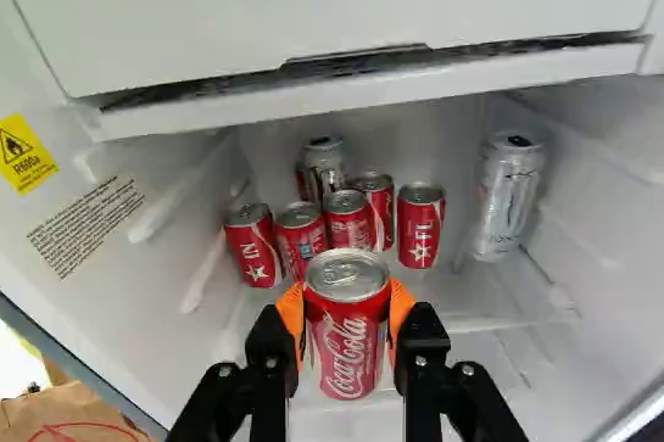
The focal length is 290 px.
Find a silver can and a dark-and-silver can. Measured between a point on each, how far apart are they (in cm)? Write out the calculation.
Silver can: at (507, 197), depth ≈ 32.1 cm
Dark-and-silver can: at (322, 163), depth ≈ 36.3 cm
Gap across the image ≈ 21.4 cm
Depth gap = 36.3 - 32.1 = 4.2 cm
Total distance = sqrt(gap across the image^2 + depth gap^2) = sqrt(21.4^2 + 4.2^2) = 21.8 cm
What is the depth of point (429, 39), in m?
0.16
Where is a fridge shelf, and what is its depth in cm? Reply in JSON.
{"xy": [459, 294], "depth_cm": 53.4}
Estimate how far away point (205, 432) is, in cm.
9.9
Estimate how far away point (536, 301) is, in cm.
36.2
